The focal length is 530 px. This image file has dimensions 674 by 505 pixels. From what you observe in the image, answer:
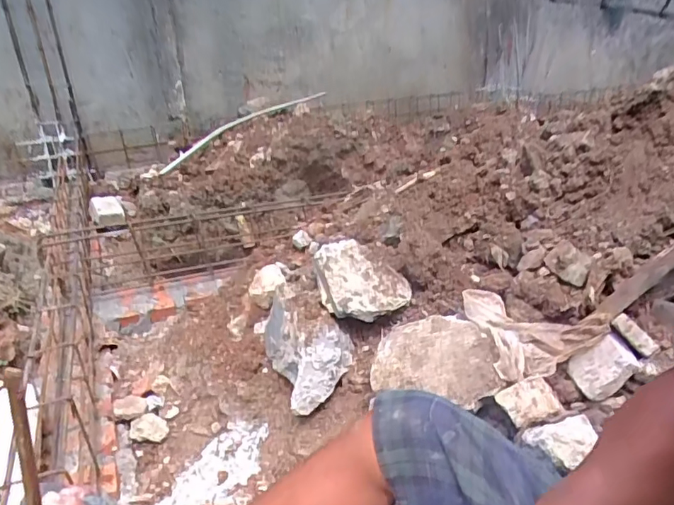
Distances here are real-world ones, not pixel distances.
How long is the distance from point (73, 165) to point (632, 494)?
2.526 metres

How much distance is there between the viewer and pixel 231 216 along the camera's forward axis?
1.611 metres

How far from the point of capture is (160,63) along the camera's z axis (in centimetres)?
246.4

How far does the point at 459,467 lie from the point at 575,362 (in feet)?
1.123

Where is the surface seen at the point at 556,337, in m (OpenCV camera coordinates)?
(0.331, 0.128, 0.794)

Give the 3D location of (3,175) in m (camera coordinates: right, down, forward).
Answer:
(-1.471, -0.339, 2.330)

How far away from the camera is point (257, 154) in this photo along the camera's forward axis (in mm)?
1791

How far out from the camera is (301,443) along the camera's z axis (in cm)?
91.5

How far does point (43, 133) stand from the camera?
2337 mm

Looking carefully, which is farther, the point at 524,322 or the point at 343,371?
the point at 343,371

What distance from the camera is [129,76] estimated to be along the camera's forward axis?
95.63 inches

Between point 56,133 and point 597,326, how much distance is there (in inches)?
92.92

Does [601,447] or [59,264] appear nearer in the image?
[601,447]

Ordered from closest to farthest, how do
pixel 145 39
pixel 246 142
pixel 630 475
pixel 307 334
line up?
pixel 630 475 < pixel 307 334 < pixel 246 142 < pixel 145 39

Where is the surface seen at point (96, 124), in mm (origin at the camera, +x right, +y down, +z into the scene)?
(-1113, -595, 2444)

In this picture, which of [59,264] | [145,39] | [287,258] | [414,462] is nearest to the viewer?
[414,462]

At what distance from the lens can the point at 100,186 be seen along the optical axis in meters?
2.111

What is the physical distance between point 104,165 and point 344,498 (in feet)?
7.586

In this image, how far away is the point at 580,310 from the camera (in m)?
0.786

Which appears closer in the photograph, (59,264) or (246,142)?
(59,264)

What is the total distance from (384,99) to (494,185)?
1.786 metres

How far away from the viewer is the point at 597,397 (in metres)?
0.751

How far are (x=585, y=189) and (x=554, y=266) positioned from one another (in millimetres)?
175
